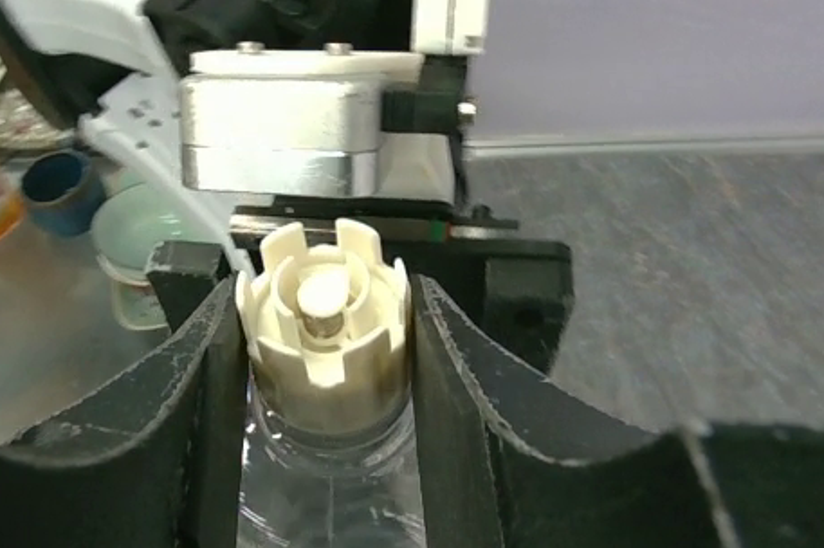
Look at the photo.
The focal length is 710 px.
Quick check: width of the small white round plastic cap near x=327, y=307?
2.9 cm

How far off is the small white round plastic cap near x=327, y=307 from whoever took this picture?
11.9 cm

